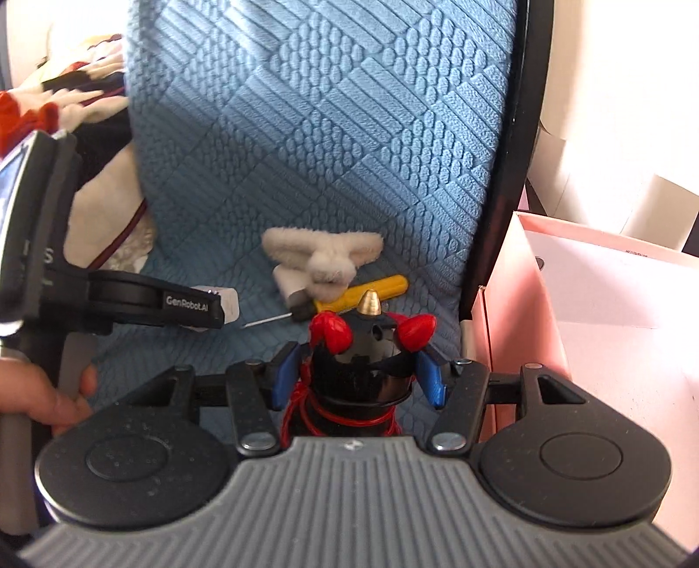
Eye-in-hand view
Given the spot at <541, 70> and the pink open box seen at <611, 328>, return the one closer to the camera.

the spot at <541, 70>

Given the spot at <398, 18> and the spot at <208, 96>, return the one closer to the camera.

the spot at <398, 18>

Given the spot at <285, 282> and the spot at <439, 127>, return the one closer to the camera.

the spot at <439, 127>

